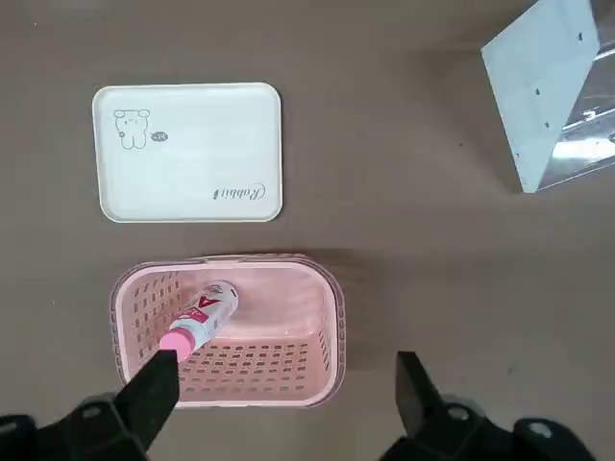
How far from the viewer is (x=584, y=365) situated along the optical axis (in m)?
0.63

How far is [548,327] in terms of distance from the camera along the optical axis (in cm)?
62.7

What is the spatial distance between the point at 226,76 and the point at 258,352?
17.74 inches

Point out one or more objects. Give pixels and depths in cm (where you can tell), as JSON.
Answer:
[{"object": "bottle", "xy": [200, 317], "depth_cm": 49.3}, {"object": "pink basket", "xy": [226, 330]}]

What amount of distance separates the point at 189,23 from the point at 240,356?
53.8 cm

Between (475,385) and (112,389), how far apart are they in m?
0.65

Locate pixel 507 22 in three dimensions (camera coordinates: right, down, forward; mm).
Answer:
(305, -328, 568)

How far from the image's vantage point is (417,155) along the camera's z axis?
0.60m

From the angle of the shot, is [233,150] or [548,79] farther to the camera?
[233,150]

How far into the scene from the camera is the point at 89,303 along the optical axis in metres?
0.66

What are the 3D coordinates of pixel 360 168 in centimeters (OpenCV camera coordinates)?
(8.4, -10.9, 60.5)

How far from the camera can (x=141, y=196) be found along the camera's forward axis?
625 mm

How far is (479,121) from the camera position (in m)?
0.59

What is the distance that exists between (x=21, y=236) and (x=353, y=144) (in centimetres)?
59.2

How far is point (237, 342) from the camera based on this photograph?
63.8 centimetres

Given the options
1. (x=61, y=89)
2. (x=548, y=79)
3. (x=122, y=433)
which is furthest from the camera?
(x=61, y=89)

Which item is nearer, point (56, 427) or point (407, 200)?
point (56, 427)

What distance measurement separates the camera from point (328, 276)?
458 millimetres
